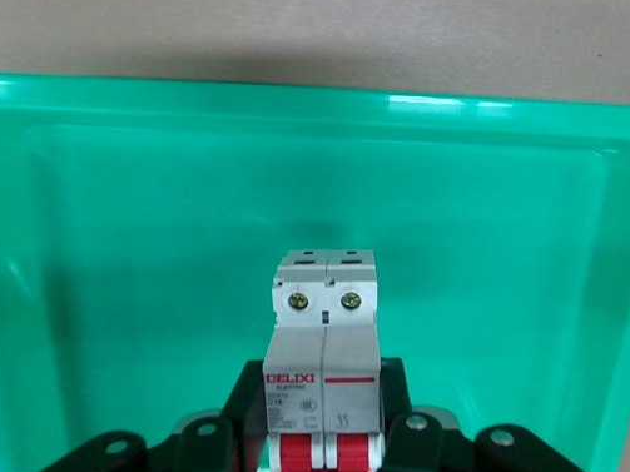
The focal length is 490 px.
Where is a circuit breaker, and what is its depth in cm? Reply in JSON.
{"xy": [322, 357], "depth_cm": 15.1}
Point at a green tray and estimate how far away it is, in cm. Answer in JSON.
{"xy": [128, 212], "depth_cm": 23.7}
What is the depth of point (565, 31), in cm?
22.1
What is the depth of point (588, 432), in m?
0.259
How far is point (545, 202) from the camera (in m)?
0.244
